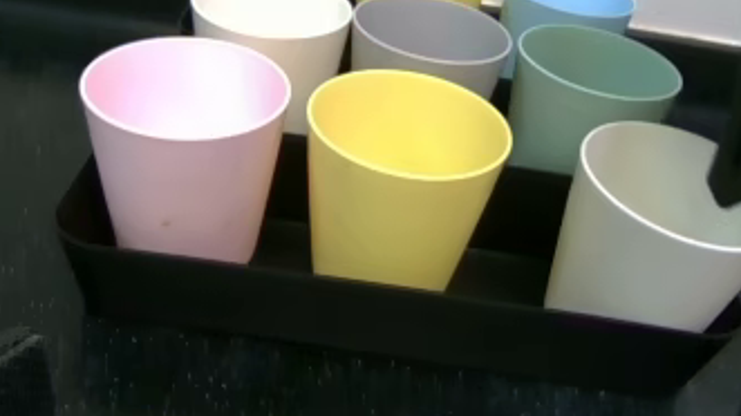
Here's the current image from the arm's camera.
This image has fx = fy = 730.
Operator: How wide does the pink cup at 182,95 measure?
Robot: 6.6 centimetres.
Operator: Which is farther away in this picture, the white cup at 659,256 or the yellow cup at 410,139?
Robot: The yellow cup.
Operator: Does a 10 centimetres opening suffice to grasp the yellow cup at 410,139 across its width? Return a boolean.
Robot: True
